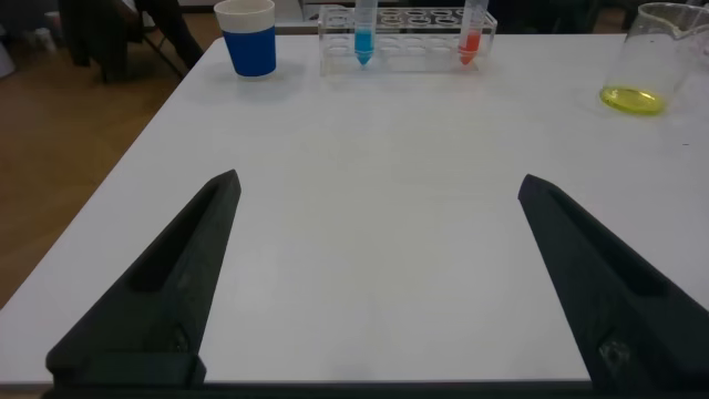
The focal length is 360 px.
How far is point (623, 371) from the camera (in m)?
0.079
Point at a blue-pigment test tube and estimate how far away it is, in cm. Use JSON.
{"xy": [368, 32], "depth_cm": 47.5}
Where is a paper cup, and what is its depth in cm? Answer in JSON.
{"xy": [245, 16], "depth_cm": 43.5}
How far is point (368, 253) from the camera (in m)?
0.286
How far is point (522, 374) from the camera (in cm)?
22.0
